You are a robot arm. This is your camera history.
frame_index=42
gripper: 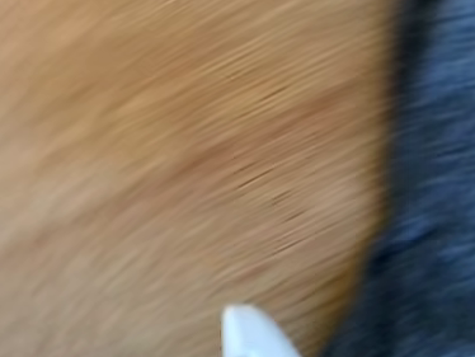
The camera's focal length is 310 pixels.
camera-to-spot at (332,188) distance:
14.3 cm
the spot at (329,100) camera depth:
14.1 cm
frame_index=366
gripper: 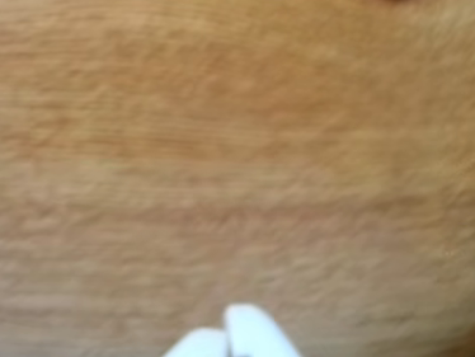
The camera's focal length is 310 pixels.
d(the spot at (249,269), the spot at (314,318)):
2.9 cm
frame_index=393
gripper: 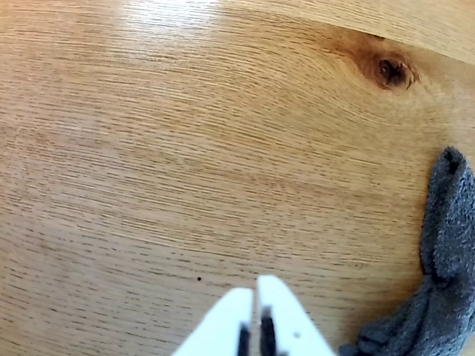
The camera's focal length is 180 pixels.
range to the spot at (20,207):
10.6 cm
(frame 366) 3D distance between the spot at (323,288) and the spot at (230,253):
3.6 cm
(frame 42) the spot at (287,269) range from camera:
14.3 cm
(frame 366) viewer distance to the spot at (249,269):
12.3 cm
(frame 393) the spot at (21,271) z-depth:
10.4 cm
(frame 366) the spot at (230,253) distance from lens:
12.2 cm
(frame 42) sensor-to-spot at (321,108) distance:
14.1 cm
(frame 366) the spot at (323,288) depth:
12.7 cm
